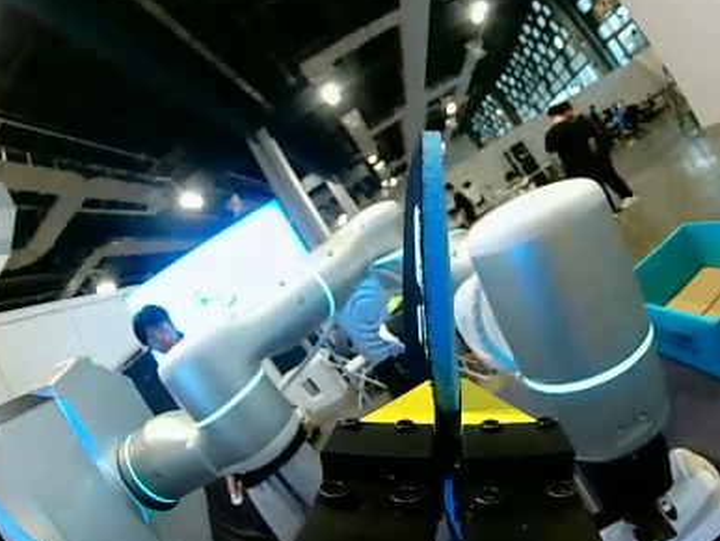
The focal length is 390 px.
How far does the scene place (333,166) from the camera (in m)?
7.110

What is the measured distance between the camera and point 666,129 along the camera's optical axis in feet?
16.195

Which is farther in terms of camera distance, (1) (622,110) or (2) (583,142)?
(1) (622,110)

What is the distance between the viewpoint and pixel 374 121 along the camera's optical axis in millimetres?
7058

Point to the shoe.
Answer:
(676, 515)

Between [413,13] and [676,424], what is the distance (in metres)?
6.365

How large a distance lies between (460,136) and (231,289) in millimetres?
6122

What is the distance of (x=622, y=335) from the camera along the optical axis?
0.187 meters

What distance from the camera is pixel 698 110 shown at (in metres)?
3.832

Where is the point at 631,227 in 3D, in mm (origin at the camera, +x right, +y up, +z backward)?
(2734, 404, -3269)

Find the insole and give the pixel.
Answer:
[434, 264]

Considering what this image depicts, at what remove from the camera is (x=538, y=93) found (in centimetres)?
646.8

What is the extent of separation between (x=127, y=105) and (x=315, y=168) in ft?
12.188

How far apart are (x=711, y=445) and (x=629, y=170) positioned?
19.346 feet

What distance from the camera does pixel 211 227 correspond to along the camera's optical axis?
6.720m

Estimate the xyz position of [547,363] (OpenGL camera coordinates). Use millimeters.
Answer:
(109, -58, -209)

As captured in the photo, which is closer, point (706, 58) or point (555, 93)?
point (706, 58)

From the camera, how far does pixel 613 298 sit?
186 mm

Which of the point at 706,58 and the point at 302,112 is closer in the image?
the point at 706,58
